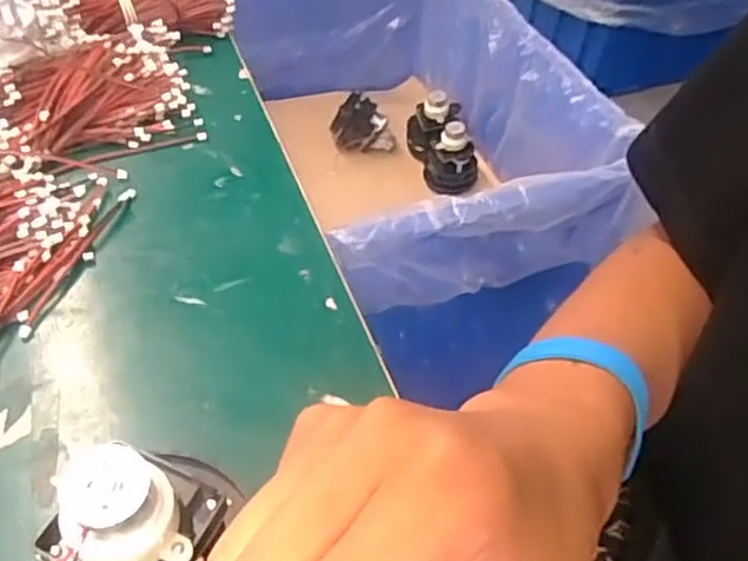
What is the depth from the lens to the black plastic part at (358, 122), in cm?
97.6
